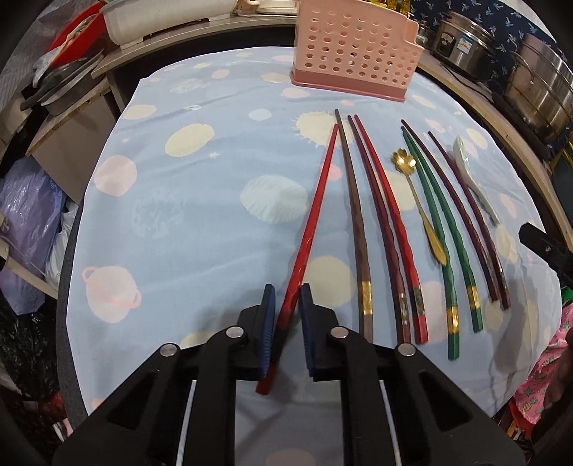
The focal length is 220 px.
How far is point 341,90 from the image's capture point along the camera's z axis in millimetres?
263

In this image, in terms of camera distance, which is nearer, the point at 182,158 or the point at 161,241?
the point at 161,241

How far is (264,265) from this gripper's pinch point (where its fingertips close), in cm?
2.1

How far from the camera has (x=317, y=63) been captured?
0.760ft

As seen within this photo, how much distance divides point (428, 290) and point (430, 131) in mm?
232

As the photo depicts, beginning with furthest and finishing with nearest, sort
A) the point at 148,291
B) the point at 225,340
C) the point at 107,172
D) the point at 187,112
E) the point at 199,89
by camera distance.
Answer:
the point at 199,89 > the point at 187,112 > the point at 107,172 > the point at 148,291 > the point at 225,340

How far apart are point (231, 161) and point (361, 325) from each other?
0.524ft

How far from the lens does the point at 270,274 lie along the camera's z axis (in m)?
0.14

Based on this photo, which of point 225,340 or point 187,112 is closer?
point 225,340

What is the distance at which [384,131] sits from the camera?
0.722ft

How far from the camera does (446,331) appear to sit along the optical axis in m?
0.12

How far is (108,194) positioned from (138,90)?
245mm

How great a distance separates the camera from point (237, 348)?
0.235 ft

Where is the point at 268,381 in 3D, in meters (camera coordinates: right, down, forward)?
(-0.010, 0.083, 0.103)

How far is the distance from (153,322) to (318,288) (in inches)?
4.25

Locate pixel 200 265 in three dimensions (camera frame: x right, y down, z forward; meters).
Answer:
(-0.056, 0.021, 0.133)

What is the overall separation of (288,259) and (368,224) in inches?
2.61

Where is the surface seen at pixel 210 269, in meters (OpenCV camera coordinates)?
(-0.049, 0.023, 0.133)

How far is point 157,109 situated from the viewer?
0.22 metres

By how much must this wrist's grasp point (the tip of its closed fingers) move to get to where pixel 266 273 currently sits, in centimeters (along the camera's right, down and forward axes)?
(-1.2, -1.0, 0.4)

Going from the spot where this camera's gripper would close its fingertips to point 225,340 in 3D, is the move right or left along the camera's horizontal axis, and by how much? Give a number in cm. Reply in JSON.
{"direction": "left", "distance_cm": 2.2}

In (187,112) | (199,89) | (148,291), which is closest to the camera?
(148,291)

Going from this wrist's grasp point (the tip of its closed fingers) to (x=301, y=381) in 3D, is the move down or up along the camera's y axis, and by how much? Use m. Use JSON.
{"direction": "down", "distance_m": 0.050}

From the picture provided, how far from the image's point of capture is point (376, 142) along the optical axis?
0.21m

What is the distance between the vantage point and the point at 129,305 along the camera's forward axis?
0.11 m

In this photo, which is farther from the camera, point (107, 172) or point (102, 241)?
point (107, 172)

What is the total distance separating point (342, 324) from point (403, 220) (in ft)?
0.32
